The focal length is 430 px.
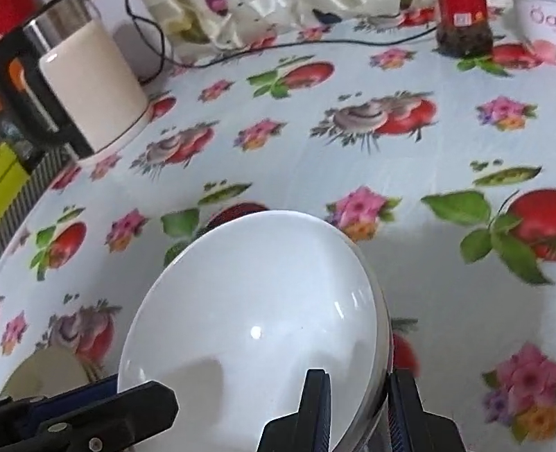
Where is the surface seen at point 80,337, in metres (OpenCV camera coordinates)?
(-0.184, 0.095, 0.351)

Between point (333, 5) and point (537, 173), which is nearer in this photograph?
point (537, 173)

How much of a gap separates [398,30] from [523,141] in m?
0.289

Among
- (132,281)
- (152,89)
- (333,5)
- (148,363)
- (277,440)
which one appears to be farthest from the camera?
(152,89)

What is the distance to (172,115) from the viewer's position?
57.5 centimetres

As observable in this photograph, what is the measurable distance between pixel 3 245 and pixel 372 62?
572 millimetres

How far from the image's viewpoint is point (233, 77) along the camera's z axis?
0.586 metres

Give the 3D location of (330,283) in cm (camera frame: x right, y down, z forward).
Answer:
(2.0, 2.2, 16.0)

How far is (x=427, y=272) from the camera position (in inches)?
10.17

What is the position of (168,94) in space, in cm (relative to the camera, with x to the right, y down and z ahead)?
(-17.9, -20.9, 64.2)

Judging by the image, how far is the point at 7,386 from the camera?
309mm

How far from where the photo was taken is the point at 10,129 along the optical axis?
26.69 inches

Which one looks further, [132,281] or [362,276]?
[132,281]

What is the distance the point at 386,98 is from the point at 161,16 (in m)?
0.399

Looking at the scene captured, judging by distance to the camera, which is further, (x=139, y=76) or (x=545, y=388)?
(x=139, y=76)

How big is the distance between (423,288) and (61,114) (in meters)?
0.508

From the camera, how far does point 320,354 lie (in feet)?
0.529

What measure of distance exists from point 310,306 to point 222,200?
0.779ft

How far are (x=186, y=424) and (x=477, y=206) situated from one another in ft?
0.770

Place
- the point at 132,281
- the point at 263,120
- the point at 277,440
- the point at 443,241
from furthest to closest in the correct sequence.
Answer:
the point at 263,120, the point at 132,281, the point at 443,241, the point at 277,440

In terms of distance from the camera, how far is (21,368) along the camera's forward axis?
1.033 feet

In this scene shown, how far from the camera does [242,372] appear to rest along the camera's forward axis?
0.572ft

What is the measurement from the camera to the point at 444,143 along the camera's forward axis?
33.2cm
